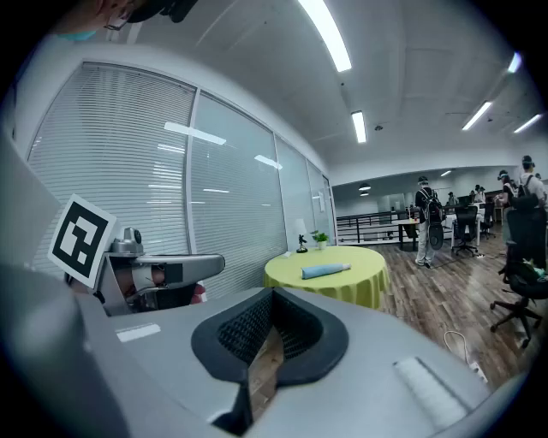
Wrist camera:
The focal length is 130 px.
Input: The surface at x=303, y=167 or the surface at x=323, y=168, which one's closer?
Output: Closer: the surface at x=303, y=167
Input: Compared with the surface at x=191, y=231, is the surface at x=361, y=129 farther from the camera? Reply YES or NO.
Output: YES
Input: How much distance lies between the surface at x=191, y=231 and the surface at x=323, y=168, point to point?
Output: Straight line: 3.89 m.
